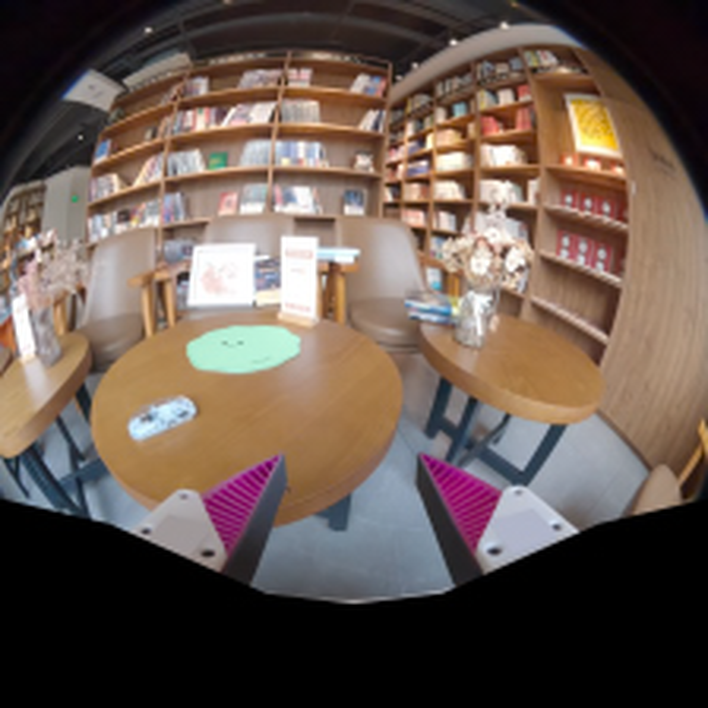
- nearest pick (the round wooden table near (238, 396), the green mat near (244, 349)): The round wooden table
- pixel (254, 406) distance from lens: 387 millimetres
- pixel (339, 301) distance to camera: 1020 millimetres
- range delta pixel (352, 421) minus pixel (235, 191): -1476 millimetres
